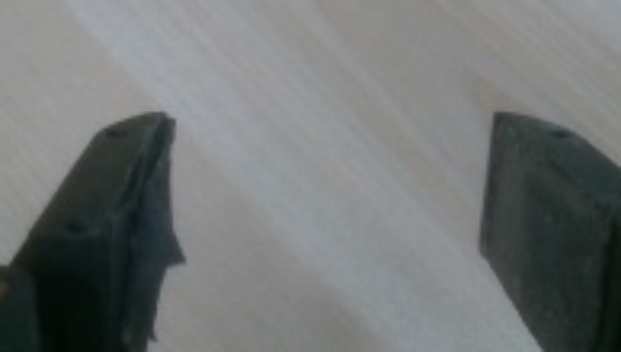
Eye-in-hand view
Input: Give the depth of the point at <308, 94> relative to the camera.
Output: 7.1 inches.
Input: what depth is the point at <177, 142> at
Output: 6.7 inches.
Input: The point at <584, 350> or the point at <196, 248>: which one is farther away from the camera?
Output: The point at <196, 248>.
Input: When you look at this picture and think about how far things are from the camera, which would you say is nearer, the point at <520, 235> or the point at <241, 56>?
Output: The point at <520, 235>.
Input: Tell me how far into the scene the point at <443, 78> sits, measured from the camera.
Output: 7.4 inches.
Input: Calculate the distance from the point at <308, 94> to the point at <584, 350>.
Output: 4.4 inches.
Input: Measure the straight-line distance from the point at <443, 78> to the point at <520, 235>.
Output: 3.8 inches.
